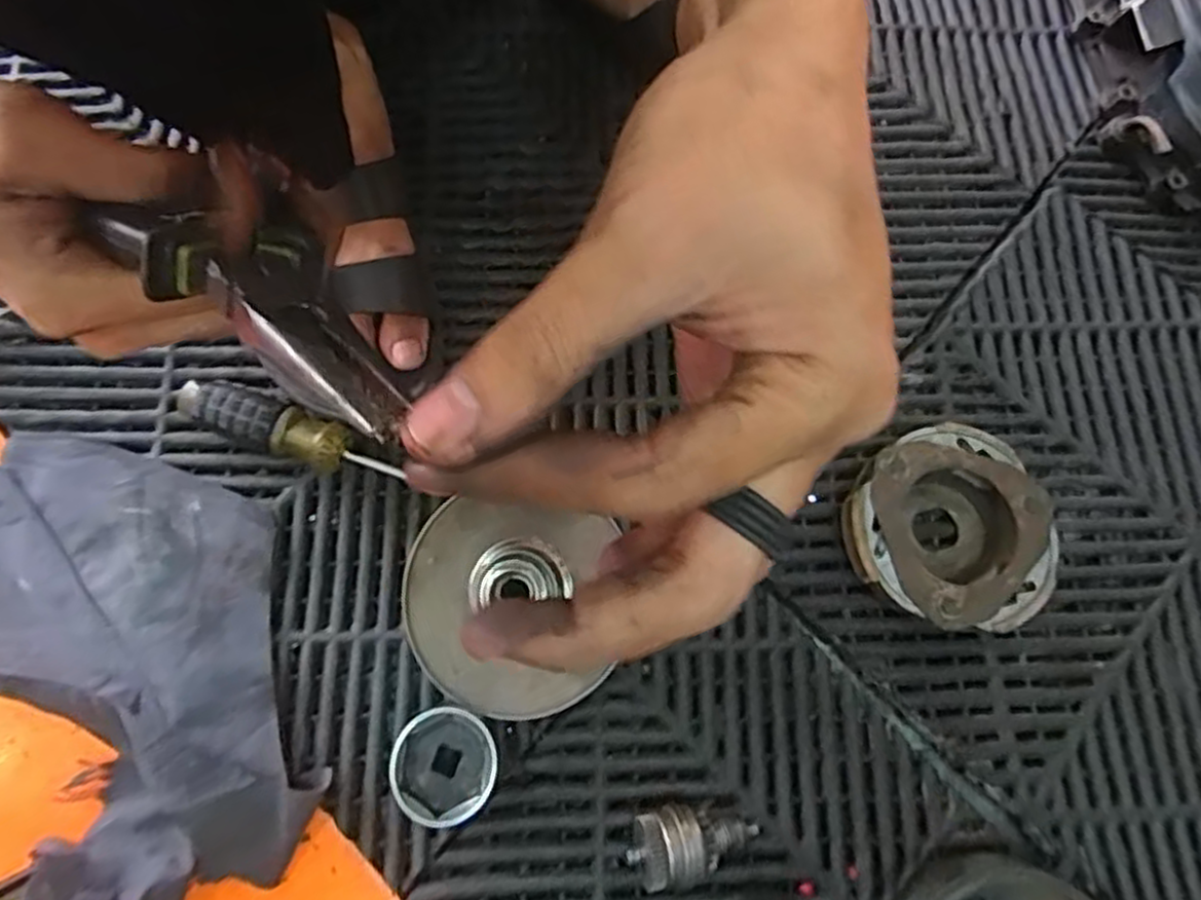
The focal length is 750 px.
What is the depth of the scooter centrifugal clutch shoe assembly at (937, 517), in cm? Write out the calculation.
Endpoints: (842, 531), (1057, 531)
True size ≈ 12.8 cm
Size in pixels = 1057 - 842 = 215 px
Distance = focal length * true size / size in pixels = 750 * 12.8 / 215 = 44.7 cm
